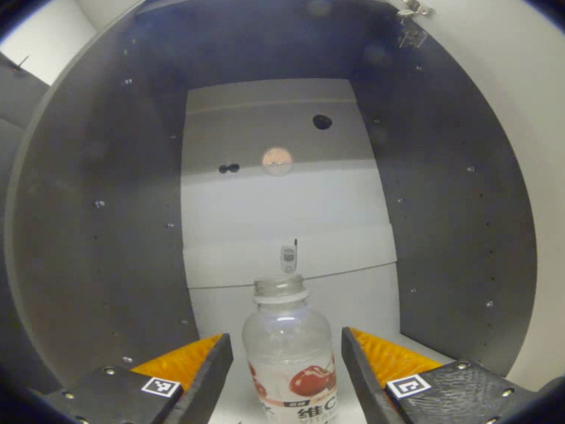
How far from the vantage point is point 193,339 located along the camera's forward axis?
0.324 m

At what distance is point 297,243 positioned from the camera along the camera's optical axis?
1.320ft

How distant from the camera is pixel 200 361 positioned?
9.5cm

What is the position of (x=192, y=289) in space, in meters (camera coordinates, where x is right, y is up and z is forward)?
(-0.156, -0.154, 0.372)

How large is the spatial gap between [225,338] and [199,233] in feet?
0.956

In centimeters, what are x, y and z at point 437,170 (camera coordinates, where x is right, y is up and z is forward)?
(20.2, 6.0, 25.8)

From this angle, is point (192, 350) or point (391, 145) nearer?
point (192, 350)

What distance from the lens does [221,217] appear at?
1.321ft

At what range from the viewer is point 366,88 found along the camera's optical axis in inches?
15.70

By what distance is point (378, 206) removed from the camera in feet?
1.385

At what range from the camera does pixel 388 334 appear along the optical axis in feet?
1.224

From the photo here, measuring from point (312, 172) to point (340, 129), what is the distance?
128 millimetres

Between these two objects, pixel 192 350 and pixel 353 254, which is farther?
pixel 353 254

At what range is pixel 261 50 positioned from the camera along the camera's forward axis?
0.360 m

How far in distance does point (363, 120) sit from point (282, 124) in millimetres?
174

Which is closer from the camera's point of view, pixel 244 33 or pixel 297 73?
pixel 244 33

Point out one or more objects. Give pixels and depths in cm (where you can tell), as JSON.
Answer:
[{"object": "back panel", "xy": [282, 196], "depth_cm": 41.7}, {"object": "bottle", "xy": [293, 357]}, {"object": "cabinet floor", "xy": [360, 420]}]

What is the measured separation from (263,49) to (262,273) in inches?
18.61
